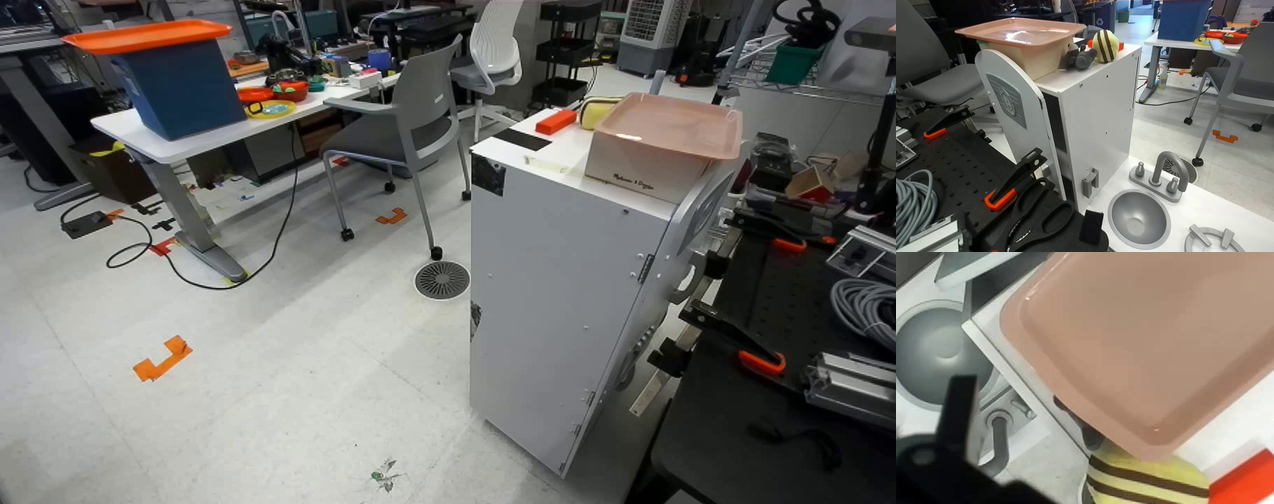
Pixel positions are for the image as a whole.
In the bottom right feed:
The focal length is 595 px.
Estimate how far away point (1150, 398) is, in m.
0.384
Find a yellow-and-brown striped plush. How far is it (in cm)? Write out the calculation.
Location: (1146, 488)
Endpoints: (1087, 473), (1208, 500)
Size in the image = √((1208 − 1087)² + (500 − 473)²) = 124 px
True size ≈ 8.8 cm
Depth = focal length × true size ÷ size in the image = 595 × 8.8 ÷ 124 = 42.2 cm
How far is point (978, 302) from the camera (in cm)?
44.9
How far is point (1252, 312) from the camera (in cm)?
37.1
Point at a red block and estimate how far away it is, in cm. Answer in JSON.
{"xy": [1248, 485], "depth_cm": 47.1}
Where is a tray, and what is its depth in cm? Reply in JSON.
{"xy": [1208, 260], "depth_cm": 35.8}
